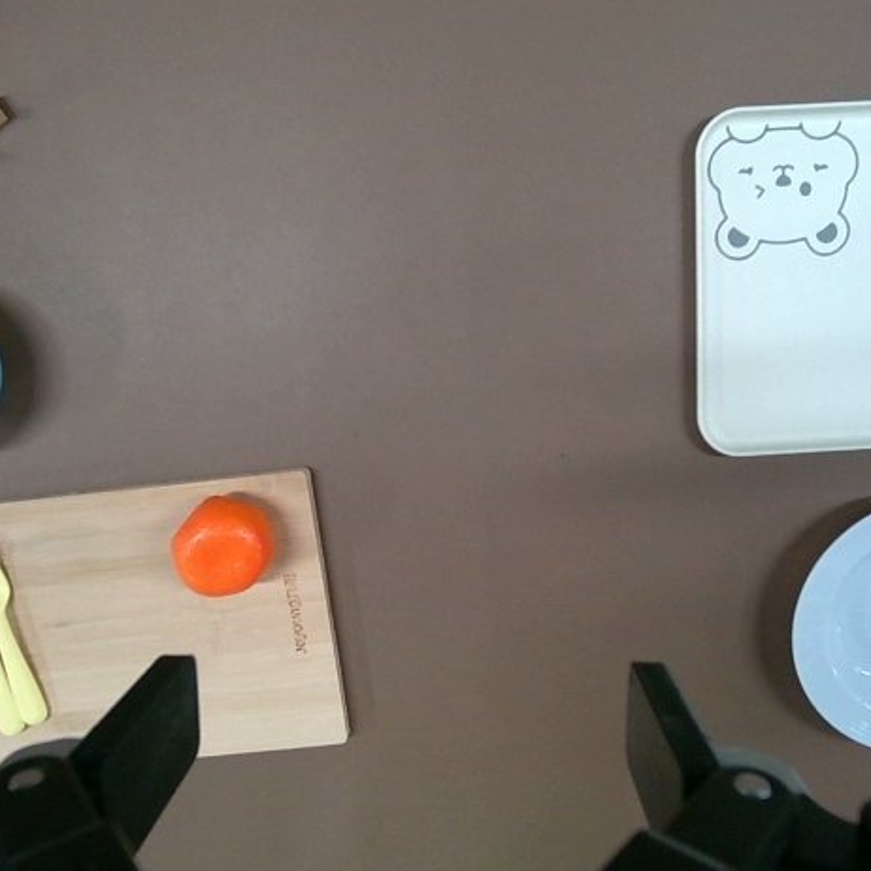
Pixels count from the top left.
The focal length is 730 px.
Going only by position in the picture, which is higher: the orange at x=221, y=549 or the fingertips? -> the orange at x=221, y=549
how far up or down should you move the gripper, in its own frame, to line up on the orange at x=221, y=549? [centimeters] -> 6 down
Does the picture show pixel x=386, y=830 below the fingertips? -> yes
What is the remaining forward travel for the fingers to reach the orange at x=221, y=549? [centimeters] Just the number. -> 36
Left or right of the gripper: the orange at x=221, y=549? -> left
